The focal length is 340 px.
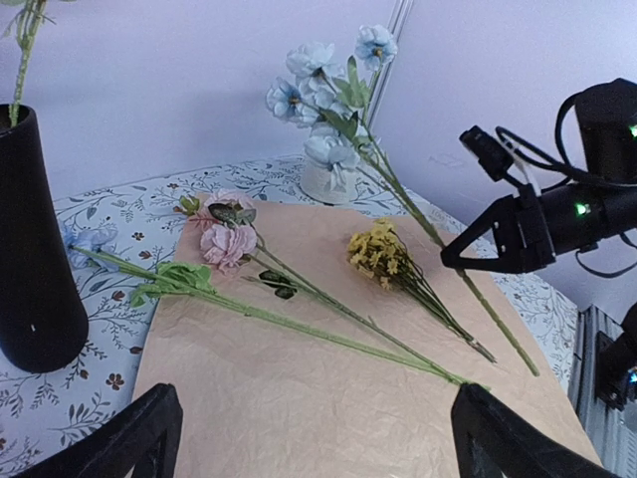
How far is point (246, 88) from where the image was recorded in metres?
0.566

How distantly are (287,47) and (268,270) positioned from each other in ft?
1.396

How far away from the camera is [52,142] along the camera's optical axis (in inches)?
14.26

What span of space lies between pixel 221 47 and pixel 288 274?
1.239 ft

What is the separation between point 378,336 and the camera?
37.8cm

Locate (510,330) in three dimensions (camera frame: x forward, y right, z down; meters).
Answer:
(0.445, 0.296, 0.145)

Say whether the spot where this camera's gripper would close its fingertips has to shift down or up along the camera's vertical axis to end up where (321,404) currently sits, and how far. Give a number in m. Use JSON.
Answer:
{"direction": "down", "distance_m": 0.105}

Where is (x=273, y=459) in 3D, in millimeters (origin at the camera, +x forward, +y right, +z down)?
(231, -34, 181)

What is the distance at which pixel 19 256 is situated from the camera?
164mm

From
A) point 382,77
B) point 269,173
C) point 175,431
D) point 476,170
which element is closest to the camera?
point 175,431

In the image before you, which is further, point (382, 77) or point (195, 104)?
point (382, 77)

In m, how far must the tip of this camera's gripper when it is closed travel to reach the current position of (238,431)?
0.198

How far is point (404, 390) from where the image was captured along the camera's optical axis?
0.321 meters

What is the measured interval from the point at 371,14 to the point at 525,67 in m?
0.364

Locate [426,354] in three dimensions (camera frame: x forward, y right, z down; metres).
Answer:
(0.372, 0.132, 0.142)

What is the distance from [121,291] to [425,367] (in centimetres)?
35.0

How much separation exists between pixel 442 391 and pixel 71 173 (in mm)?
573

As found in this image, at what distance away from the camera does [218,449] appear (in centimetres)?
22.6

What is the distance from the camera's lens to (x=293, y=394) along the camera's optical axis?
0.289m

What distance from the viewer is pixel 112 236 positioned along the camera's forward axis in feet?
1.278

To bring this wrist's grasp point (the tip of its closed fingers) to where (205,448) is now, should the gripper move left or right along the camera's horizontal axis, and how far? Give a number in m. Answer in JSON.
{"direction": "left", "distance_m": 0.087}

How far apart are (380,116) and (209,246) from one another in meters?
0.638

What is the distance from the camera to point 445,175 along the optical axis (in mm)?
779

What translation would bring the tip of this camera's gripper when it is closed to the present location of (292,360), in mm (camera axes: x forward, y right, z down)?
(227, -24, 73)

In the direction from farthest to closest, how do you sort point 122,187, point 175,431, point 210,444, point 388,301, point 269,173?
point 269,173 → point 122,187 → point 388,301 → point 210,444 → point 175,431

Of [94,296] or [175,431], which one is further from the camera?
[94,296]
